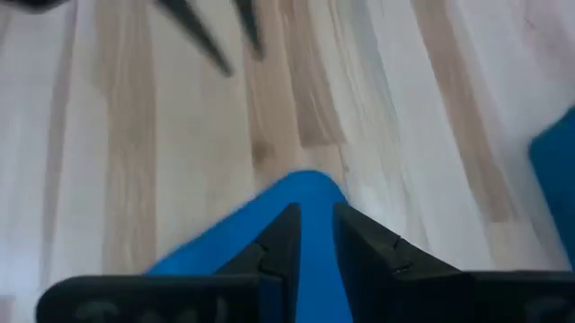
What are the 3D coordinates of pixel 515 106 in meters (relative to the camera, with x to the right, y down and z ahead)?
(0.186, -0.046, 0.234)

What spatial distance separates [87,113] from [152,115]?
6.7 centimetres

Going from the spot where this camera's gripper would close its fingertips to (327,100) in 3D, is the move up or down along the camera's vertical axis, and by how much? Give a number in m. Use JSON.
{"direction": "up", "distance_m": 0.072}

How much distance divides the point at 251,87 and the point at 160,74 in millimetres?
91

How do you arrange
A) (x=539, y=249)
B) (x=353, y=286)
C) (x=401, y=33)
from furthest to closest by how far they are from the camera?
(x=401, y=33) > (x=539, y=249) > (x=353, y=286)

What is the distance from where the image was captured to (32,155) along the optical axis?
0.877 ft

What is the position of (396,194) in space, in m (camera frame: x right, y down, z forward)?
(0.085, 0.025, 0.224)

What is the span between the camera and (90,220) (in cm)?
24.5

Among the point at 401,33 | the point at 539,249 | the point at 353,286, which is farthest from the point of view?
the point at 401,33

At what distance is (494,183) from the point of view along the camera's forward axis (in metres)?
0.220

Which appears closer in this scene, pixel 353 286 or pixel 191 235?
pixel 353 286

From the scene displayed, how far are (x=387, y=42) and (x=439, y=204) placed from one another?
14.7 centimetres

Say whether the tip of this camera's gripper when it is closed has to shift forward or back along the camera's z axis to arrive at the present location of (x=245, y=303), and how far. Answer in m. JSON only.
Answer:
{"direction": "back", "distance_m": 0.074}

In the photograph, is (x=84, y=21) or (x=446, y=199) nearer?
(x=446, y=199)

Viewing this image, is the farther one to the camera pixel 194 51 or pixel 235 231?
pixel 194 51

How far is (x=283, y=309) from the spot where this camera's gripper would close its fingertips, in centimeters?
5.7

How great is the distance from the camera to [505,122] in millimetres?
231

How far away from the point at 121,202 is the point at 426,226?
0.246 metres

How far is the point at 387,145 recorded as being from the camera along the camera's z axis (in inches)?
9.22

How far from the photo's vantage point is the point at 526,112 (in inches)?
9.12

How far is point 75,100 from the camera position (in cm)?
27.9

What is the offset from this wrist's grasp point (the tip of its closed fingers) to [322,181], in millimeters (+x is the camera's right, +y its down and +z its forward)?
(18, -3, 122)

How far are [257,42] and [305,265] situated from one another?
20.2 centimetres

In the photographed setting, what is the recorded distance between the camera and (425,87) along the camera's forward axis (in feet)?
0.801

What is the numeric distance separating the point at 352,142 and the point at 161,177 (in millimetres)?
163

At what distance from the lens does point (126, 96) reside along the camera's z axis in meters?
0.274

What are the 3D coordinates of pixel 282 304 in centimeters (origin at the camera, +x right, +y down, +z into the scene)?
(-0.1, 2.6, 5.2)
